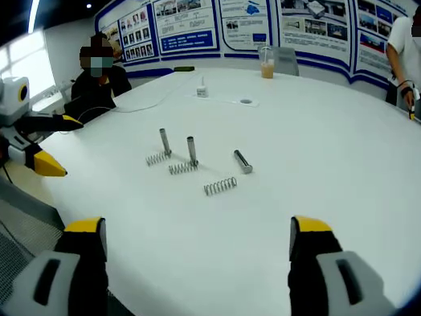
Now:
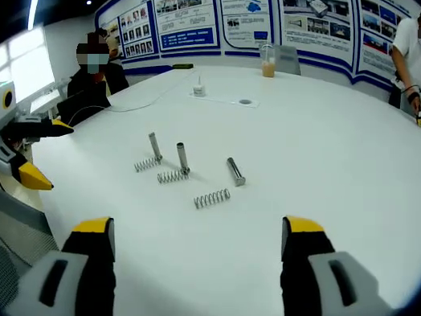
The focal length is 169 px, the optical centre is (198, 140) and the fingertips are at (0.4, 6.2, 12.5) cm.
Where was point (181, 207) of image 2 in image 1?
[190, 195]
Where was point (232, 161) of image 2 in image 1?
[239, 153]
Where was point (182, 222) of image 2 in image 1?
[194, 207]
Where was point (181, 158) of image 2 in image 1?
[190, 150]
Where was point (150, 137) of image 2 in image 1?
[161, 131]
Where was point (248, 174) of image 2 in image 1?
[255, 164]
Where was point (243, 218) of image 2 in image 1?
[250, 202]
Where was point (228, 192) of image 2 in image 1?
[235, 180]
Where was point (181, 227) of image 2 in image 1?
[193, 212]
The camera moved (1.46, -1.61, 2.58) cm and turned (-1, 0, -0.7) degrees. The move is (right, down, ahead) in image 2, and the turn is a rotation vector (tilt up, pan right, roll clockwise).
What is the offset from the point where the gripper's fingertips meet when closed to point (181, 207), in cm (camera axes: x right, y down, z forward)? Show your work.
In image 1: (190, 195)
Lens distortion: too large to triangulate
Depth by eye ≈ 23.2 cm
Right of the camera ≈ -2.6 cm
Down from the camera ≈ 9.7 cm
Offset = (right, down, depth) - fingertips = (-2.6, 9.7, 23.2) - (0.4, 6.2, 12.5) = (-3.0, 3.5, 10.7) cm
Is that point where the fingertips would close? no
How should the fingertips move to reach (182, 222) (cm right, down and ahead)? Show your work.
In image 1: (194, 207)
Lens distortion: too large to triangulate
Depth by eye ≈ 21.0 cm
Right of the camera ≈ -2.2 cm
Down from the camera ≈ 11.2 cm
Offset = (right, down, depth) - fingertips = (-2.2, 11.2, 21.0) - (0.4, 6.2, 12.5) = (-2.6, 5.0, 8.5) cm
Is that point where the fingertips would close? no
